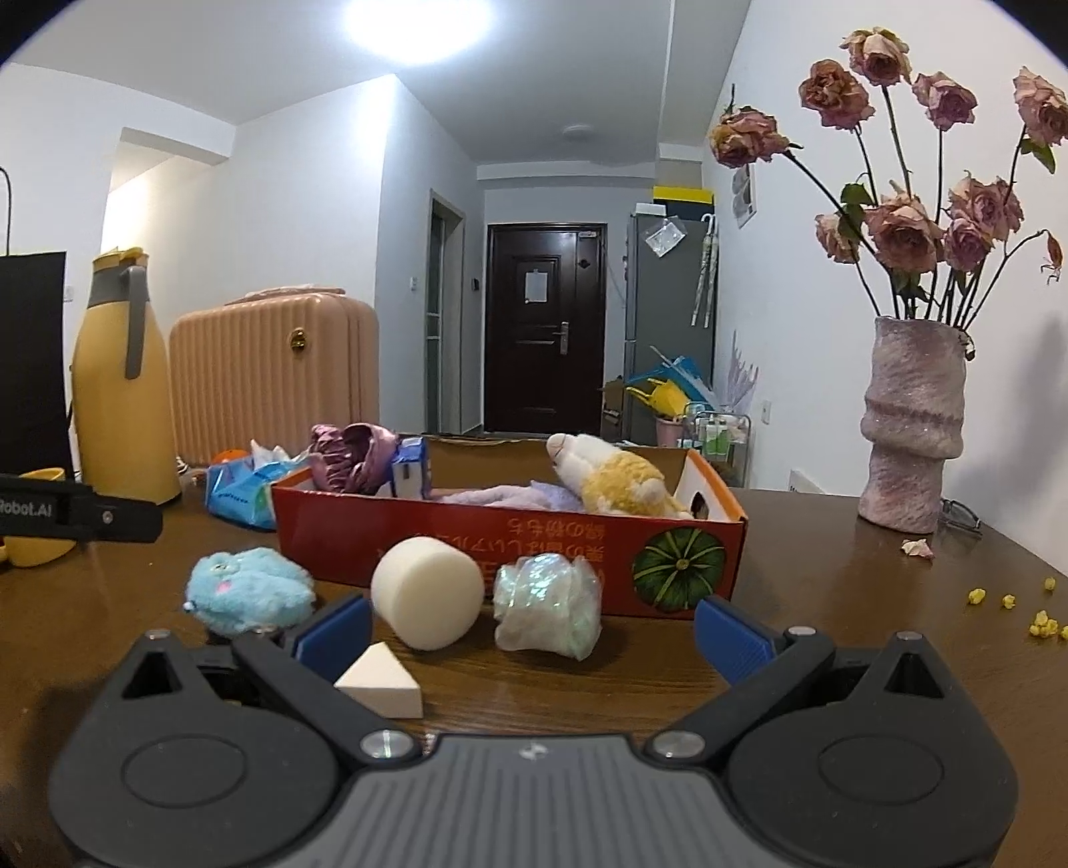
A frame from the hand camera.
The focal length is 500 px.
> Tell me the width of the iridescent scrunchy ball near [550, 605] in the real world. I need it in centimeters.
Roughly 5.9 centimeters
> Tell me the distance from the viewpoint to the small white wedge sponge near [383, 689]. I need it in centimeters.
Roughly 21.0 centimeters
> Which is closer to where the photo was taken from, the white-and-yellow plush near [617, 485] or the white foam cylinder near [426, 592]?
The white foam cylinder
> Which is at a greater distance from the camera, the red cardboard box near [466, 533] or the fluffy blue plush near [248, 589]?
The red cardboard box
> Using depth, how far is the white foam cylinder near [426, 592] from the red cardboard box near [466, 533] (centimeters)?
Roughly 6.0 centimeters
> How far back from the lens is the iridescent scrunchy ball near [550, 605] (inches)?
Roughly 9.9 inches
